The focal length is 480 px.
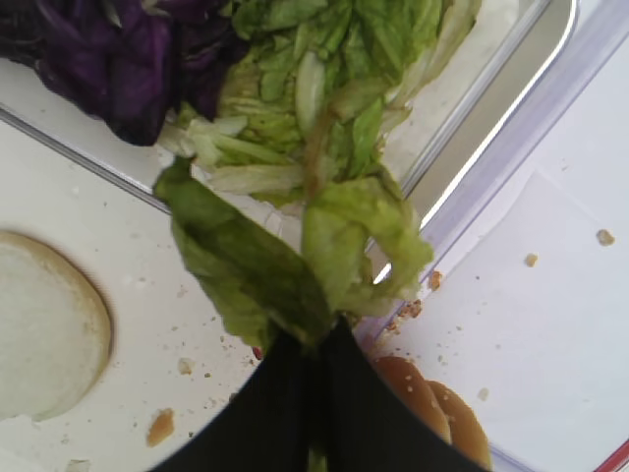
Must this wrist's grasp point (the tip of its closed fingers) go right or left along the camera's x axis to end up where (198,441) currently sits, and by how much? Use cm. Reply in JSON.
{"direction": "left", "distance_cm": 1.7}

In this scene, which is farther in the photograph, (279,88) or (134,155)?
(134,155)

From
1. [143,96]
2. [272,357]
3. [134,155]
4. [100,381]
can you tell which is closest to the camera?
[272,357]

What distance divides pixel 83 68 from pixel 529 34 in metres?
0.17

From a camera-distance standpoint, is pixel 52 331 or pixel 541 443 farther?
pixel 541 443

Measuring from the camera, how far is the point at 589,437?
0.26 metres

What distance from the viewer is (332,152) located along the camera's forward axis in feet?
0.60

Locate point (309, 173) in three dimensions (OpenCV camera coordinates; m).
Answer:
(-0.003, -0.018, 0.185)

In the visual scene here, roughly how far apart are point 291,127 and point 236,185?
0.03 metres

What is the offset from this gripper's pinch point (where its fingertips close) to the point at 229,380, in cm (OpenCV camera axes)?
(-4.4, 4.7, 12.2)

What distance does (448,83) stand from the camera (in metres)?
0.20

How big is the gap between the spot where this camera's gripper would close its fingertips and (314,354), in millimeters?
18

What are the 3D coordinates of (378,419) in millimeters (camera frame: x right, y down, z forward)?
(9, 30, 74)

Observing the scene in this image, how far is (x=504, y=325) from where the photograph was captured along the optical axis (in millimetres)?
237

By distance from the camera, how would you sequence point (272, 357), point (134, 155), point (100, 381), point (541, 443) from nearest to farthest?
point (272, 357), point (134, 155), point (100, 381), point (541, 443)

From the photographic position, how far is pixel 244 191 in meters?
0.19

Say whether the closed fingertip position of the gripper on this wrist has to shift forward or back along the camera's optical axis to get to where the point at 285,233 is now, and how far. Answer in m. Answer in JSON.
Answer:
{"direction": "forward", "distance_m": 0.099}

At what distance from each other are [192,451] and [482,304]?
194 millimetres

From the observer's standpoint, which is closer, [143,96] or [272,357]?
[272,357]

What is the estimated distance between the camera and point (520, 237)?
0.22 m

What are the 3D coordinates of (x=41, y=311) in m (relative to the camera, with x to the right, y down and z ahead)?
(-0.122, 0.040, 0.214)

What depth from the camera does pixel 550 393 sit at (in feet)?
0.82

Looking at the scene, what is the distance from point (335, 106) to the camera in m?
0.17

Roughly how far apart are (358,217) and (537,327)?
6.65 inches

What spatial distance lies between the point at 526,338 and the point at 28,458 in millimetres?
265

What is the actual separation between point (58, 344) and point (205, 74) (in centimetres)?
13.9

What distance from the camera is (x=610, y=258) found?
22.7cm
